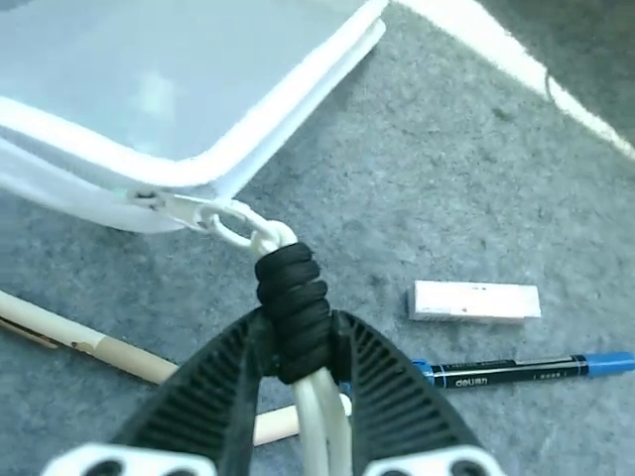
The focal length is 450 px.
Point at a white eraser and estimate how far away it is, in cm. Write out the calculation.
Pixel: (475, 300)
Edges: (408, 299), (539, 305)
Span in the image = sqrt((539 - 408)**2 + (305 - 299)**2) = 131 px
Real span ~ 6.1 cm
Distance from the camera = focal length * real span / span in the image = 450 * 6.1 / 131 = 21.0 cm
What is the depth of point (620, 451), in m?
0.21
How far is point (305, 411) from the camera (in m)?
0.12
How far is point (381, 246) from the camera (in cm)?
23.4
